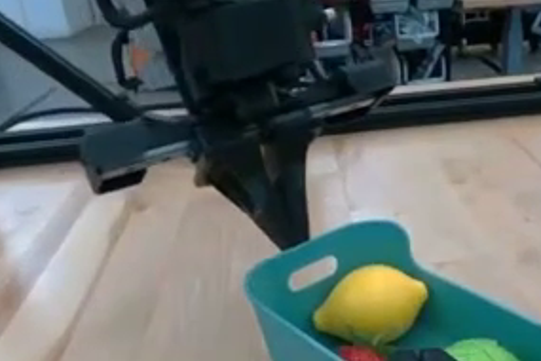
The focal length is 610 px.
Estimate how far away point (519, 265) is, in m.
0.411
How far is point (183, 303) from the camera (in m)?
0.395
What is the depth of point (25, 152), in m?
0.646
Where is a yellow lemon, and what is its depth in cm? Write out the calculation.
Position in the image: (367, 312)
Endpoints: (335, 288), (410, 325)
Apparent size = sqrt((410 - 335)^2 + (325 - 288)^2) = 84 px
Actual size ≈ 4.3 cm
Depth = focal length * actual size / apparent size = 610 * 4.3 / 84 = 31.2 cm
